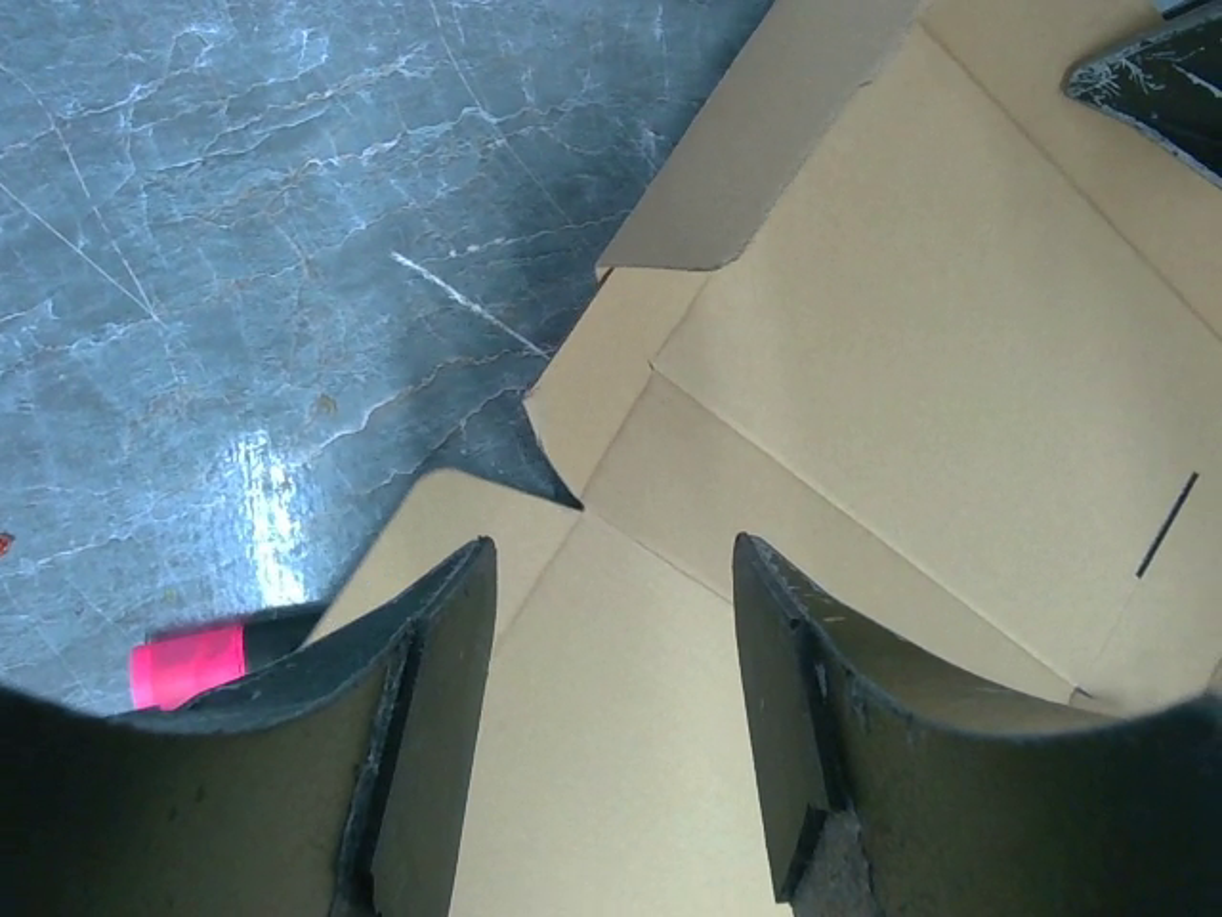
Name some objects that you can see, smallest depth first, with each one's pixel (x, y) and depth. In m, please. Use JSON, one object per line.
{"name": "pink and black marker", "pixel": [168, 671], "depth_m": 0.226}
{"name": "brown cardboard box", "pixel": [898, 312], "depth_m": 0.304}

